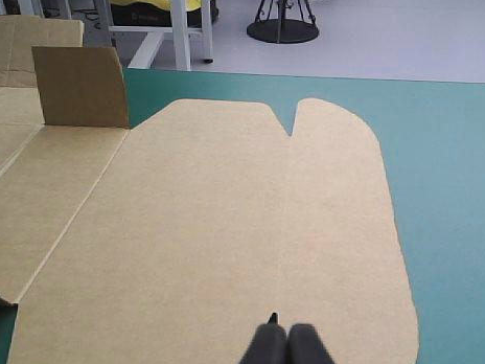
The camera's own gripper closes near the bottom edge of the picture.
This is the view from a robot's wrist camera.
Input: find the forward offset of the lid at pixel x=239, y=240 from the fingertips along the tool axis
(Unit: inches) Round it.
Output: approximately 11 in
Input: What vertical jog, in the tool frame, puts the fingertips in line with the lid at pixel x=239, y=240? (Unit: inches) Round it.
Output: down: 3 in
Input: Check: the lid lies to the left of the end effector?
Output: yes
